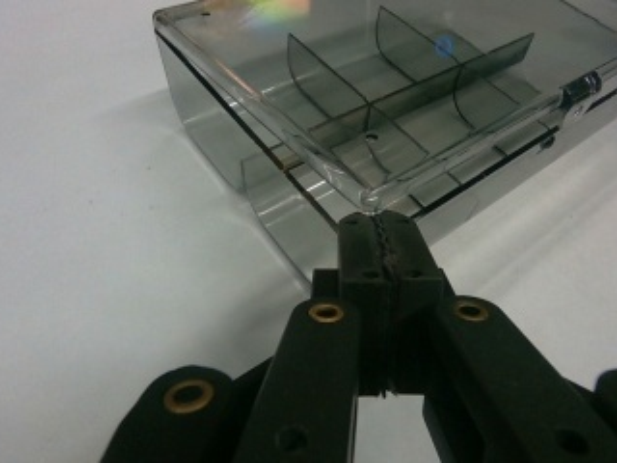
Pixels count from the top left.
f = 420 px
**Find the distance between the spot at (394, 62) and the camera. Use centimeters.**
22.9 cm

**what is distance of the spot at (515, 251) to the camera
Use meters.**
0.165 m

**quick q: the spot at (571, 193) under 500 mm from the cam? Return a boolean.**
true

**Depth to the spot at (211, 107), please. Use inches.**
6.1 in

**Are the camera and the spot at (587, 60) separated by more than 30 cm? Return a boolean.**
false

